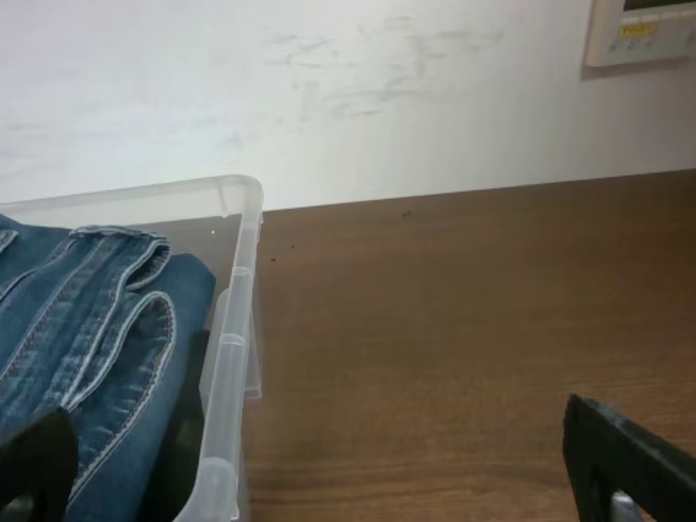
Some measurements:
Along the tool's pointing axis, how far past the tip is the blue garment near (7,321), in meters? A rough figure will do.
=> Roughly 0.13 meters ahead of the tips.
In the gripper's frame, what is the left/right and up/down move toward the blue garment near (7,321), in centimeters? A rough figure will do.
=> Go 15 centimeters to the left and 6 centimeters down.
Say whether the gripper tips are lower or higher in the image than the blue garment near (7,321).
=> The gripper tips are lower in the image.
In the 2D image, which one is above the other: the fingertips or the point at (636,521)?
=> The fingertips appear above the point at (636,521) in the 2D image.
